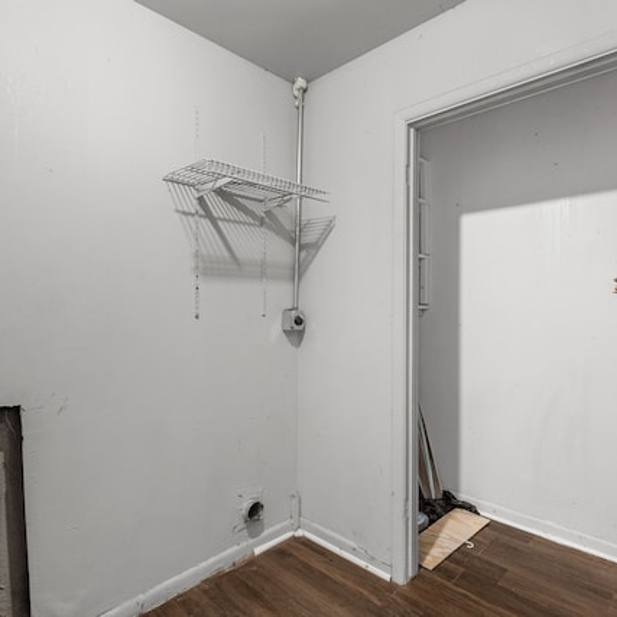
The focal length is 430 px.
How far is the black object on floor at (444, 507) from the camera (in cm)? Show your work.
Endpoints: (419, 526), (477, 508)
Actual span ≈ 35.5 cm
Span in the image = √((477 - 419)² + (526 - 508)²) = 61 px
Distance = focal length · actual span / span in the image = 430 · 35.5 / 61 = 250.2 cm
